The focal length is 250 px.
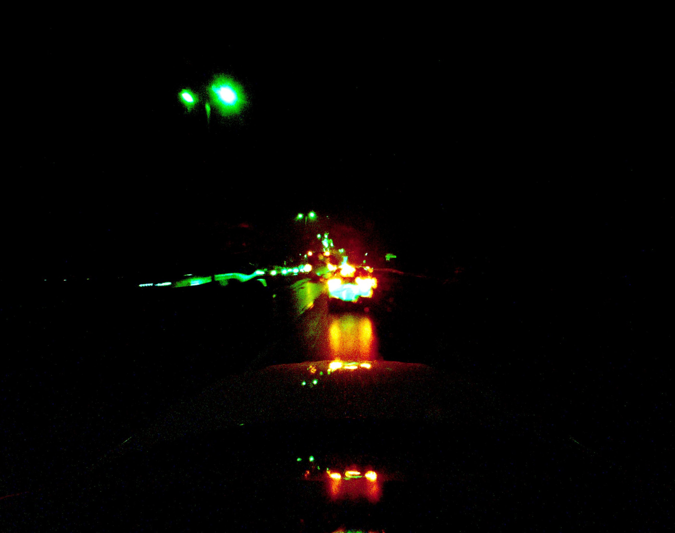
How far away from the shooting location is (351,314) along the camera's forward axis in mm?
8230

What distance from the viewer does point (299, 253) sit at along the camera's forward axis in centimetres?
4264

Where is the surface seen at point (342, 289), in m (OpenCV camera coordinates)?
(0.02, 0.88, 9.13)

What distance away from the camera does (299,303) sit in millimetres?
10643

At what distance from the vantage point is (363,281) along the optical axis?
9208 millimetres

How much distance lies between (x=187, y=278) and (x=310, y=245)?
24.0 meters

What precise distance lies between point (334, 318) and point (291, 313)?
1.61 m

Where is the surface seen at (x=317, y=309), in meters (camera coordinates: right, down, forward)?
(-0.88, 1.55, 8.97)

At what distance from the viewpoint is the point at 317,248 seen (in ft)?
142

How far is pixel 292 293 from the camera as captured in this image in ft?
48.0

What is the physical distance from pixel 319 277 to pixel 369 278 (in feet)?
59.6

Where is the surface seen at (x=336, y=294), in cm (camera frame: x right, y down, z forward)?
(-19, 105, 911)

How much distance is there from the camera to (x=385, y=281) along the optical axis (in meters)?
39.8

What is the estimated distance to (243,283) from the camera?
15.7m

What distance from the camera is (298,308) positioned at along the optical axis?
902 centimetres
